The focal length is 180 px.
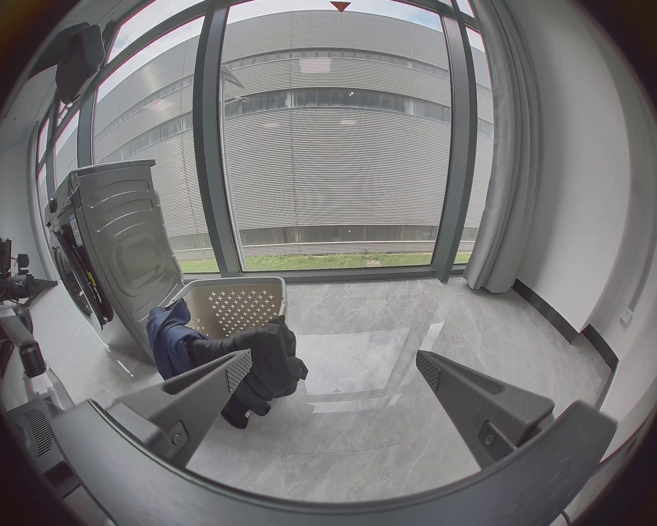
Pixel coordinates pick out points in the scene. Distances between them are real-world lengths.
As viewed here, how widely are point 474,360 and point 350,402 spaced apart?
0.577 m

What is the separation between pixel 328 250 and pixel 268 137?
2.559 feet

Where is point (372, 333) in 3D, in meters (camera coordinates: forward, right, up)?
(0.793, 0.207, -0.333)

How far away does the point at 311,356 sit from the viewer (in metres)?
0.685

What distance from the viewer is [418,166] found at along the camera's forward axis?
0.956 meters

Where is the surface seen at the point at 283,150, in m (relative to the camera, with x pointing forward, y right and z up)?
(0.889, -0.255, 0.627)

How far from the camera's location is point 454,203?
0.964 metres

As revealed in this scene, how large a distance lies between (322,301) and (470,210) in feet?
3.884

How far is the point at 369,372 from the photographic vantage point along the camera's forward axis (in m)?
0.613

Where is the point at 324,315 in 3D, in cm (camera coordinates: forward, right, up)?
(90.9, -2.4, -27.6)

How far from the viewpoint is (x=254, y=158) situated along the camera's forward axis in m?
0.893

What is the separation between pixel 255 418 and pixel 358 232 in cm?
108.4

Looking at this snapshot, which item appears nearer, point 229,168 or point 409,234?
point 229,168

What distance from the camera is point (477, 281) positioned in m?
0.983

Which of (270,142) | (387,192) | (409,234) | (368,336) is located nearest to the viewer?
(368,336)

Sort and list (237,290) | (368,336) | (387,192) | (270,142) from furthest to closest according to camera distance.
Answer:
(387,192), (270,142), (368,336), (237,290)

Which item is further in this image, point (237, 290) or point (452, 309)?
point (452, 309)

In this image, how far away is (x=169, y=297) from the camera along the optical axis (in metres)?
0.656

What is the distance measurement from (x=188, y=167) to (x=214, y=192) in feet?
0.978

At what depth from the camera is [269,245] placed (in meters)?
1.143

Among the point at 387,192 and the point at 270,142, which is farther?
the point at 387,192

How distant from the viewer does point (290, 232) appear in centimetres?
111.3

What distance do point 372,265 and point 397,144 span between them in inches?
31.96
